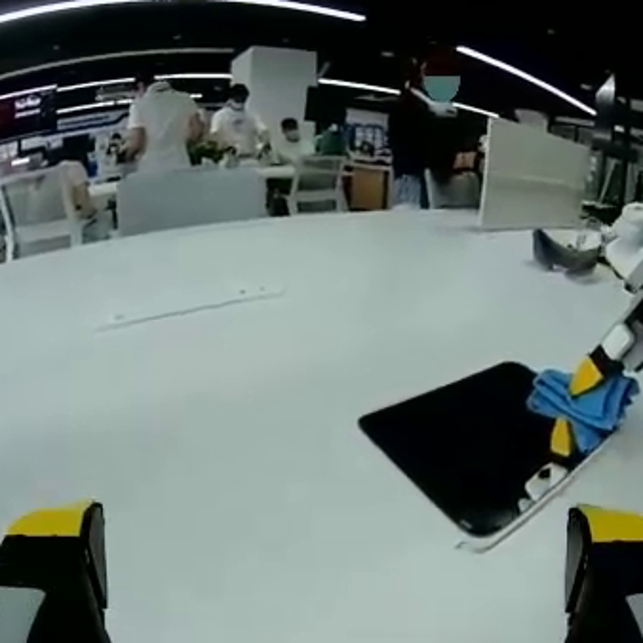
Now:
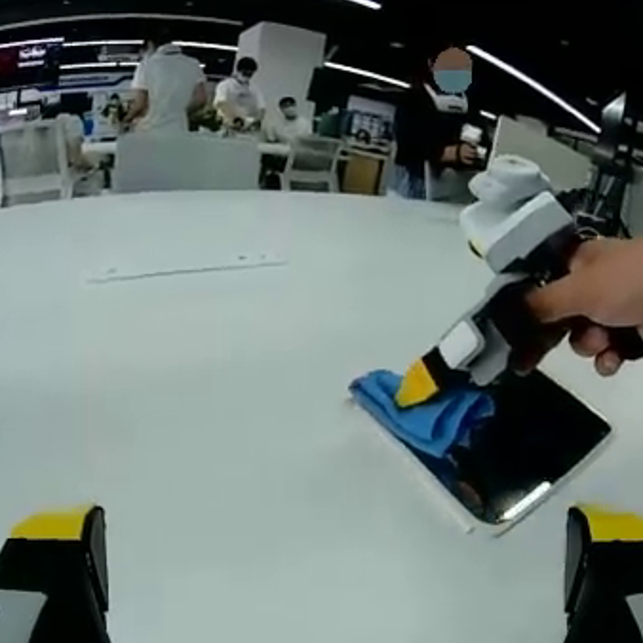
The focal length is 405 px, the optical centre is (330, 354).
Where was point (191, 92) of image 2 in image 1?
[187, 125]
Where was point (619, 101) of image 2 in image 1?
[610, 82]
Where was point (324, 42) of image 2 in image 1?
[315, 60]
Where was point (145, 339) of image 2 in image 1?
[156, 379]
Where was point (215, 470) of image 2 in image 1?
[222, 498]
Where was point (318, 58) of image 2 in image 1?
[311, 76]
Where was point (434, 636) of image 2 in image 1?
out of view
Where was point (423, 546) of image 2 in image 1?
[418, 558]
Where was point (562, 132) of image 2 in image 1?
[561, 121]
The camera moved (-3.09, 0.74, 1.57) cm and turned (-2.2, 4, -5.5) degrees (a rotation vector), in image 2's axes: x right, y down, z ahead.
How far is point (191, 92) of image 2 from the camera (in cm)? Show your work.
Same point in image 1: (187, 125)
Lens distortion: too large to triangulate
Depth ≈ 193.7 cm
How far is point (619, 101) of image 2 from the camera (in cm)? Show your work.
Same point in image 1: (610, 82)
Lens distortion: too large to triangulate
Depth ≈ 137.5 cm
